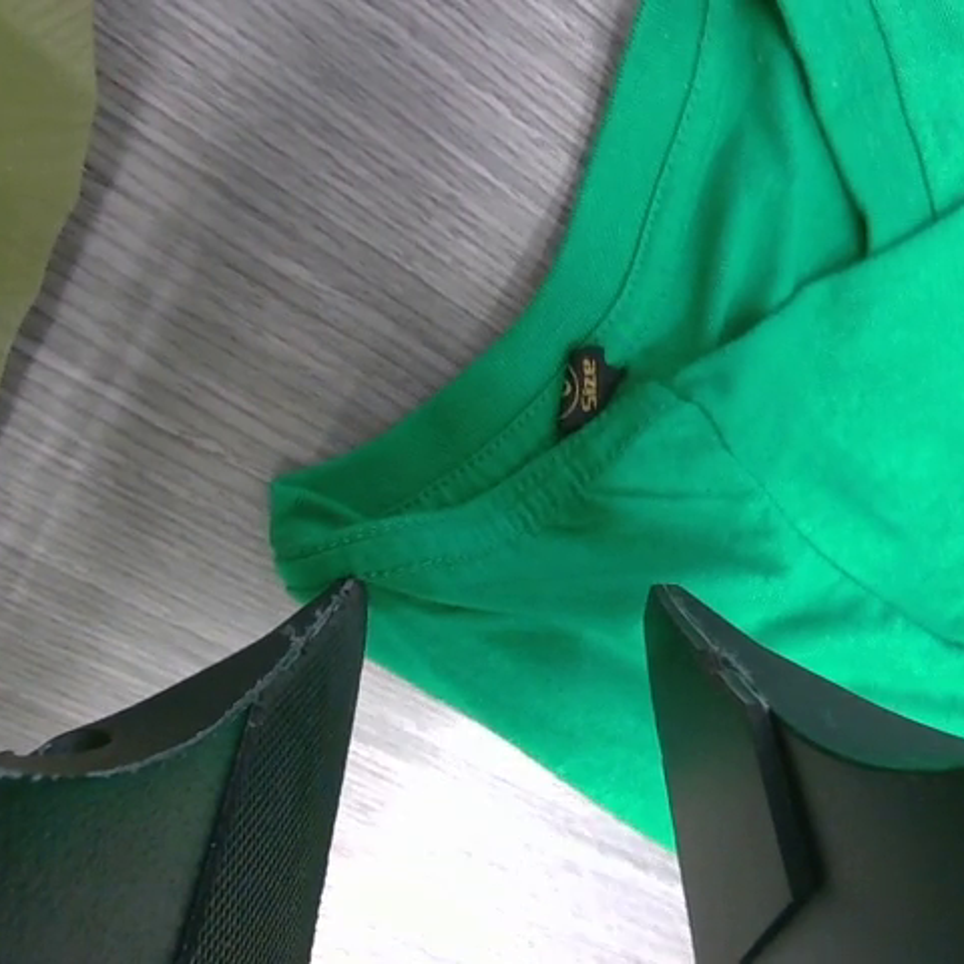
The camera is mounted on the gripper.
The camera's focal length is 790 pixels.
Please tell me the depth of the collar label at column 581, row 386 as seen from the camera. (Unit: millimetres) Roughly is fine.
158
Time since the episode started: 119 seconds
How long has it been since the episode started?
It has been 119 seconds since the episode started.
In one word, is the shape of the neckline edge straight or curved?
Curved
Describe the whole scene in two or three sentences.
A folded or rumpled green garment lies on a grey wood-grain surface, with a small black tag showing inside its collar. Two dark gripper fingers reach in from the bottom corners. Part of an olive-coloured item is visible at the upper left edge.
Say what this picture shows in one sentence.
A green garment with a small black label inside its collar lies on a grey wood-grain surface between two dark gripper fingers.
